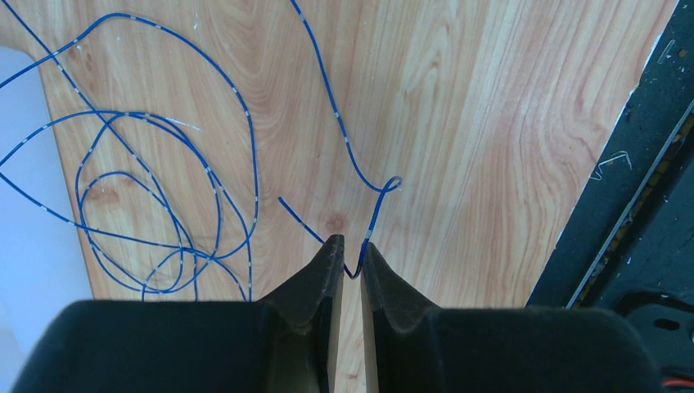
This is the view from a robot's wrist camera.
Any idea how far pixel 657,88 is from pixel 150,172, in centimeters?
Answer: Approximately 27.1 centimeters.
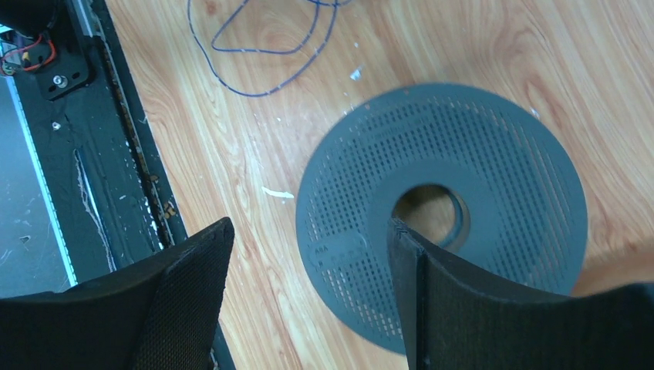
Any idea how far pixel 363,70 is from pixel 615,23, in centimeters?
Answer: Approximately 20.8 centimeters.
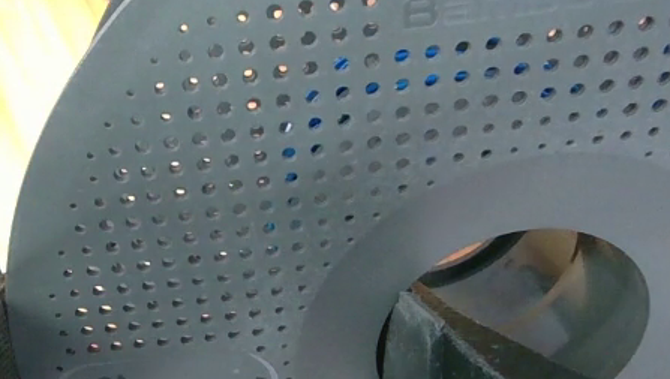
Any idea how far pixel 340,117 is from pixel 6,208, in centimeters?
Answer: Approximately 30.1 centimeters.
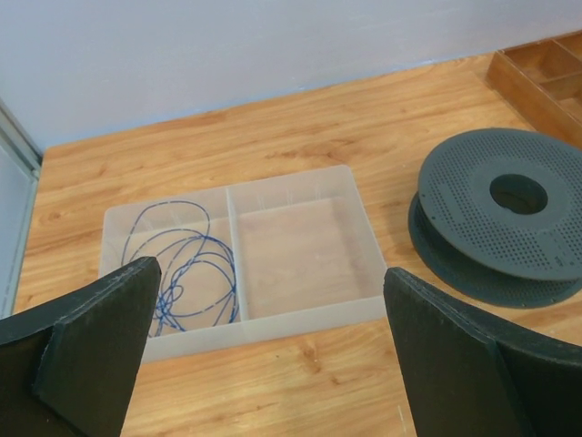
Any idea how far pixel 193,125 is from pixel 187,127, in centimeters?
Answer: Approximately 0.9 centimeters.
